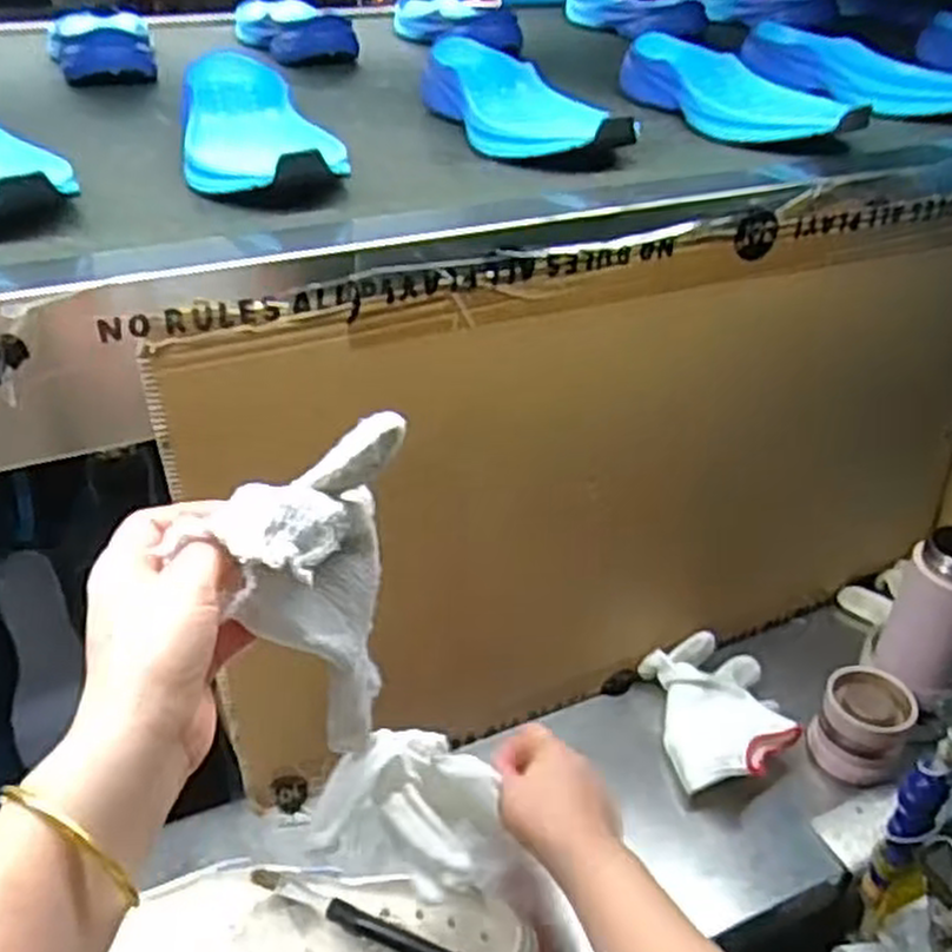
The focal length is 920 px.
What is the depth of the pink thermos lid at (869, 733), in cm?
71.9
